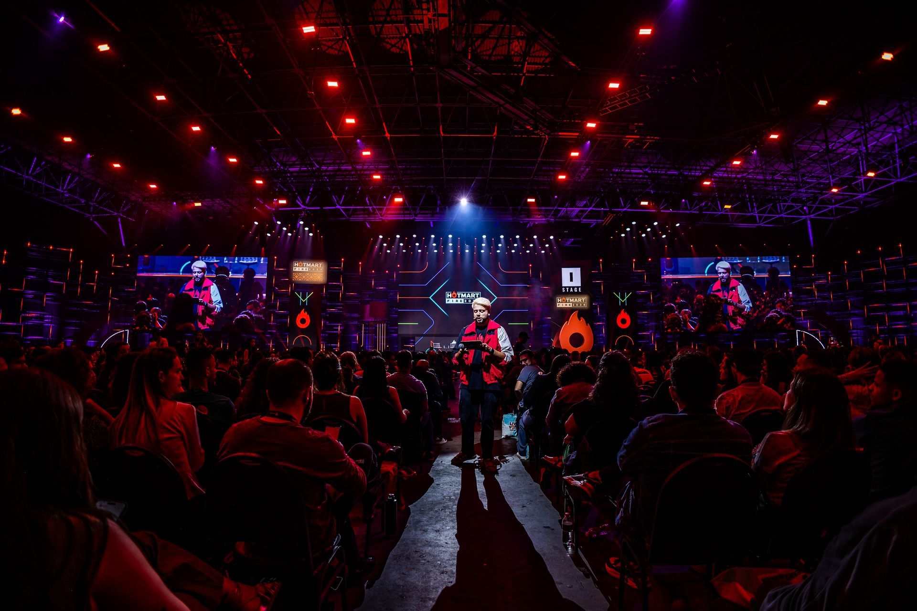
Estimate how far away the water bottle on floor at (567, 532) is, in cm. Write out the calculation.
Opposite edges: (567, 510), (571, 553)
Real size ≈ 34.8 cm
Apparent size = √((571 - 567)² + (553 - 510)²) = 43 px
Focal length ≈ 440 px
Depth = focal length × real size / apparent size = 440 × 34.8 / 43 = 356.1 cm
